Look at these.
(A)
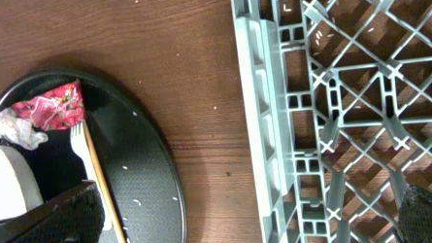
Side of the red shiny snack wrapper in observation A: left.
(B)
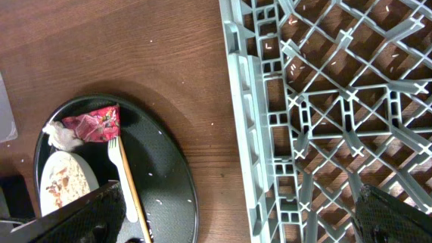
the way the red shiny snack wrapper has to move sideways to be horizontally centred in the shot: right.
